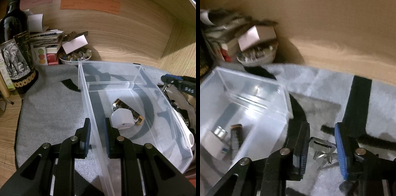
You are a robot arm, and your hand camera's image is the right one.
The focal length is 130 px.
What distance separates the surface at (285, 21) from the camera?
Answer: around 0.288 m
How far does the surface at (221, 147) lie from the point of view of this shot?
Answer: around 0.167 m
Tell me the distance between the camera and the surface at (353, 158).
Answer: around 0.069 m
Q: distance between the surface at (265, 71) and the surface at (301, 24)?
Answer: around 0.138 m
